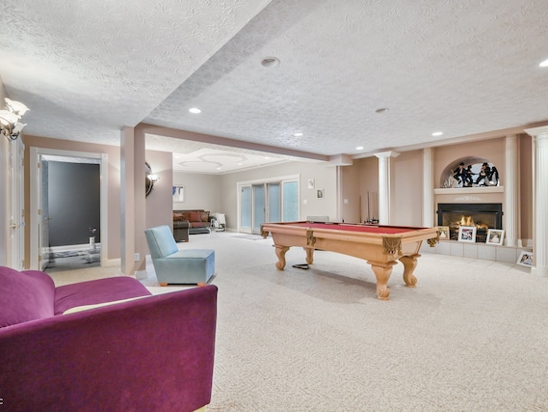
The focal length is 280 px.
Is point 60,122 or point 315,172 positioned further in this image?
point 315,172

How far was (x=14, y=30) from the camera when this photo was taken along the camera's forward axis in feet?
5.66

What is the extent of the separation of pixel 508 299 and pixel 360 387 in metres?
2.57

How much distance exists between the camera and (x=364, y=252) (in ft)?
10.4

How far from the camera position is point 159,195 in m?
5.81

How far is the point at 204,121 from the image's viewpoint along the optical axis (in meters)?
4.14

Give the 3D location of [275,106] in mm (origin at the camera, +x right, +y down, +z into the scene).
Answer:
(20, -1288, 3584)

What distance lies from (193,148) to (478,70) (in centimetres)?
458

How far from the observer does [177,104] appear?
11.3 ft

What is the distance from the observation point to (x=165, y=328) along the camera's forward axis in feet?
3.67

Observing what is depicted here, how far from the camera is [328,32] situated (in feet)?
6.65

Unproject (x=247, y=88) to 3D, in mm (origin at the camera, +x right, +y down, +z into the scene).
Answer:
(-298, -1283, 3005)

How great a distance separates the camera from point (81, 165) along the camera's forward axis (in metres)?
6.78

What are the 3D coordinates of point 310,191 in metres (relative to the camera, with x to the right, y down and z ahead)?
(1.07, -0.43, 8.20)

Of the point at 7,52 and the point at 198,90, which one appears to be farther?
the point at 198,90

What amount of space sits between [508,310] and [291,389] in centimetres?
254

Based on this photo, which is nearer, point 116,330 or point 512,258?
point 116,330

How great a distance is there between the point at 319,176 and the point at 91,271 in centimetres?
586

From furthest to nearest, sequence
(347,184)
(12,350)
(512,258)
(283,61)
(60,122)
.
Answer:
1. (347,184)
2. (512,258)
3. (60,122)
4. (283,61)
5. (12,350)

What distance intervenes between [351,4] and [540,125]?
436 cm

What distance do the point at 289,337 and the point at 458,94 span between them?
322cm

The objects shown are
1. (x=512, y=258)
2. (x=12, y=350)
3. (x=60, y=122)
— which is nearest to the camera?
(x=12, y=350)

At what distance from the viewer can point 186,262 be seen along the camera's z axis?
141 inches
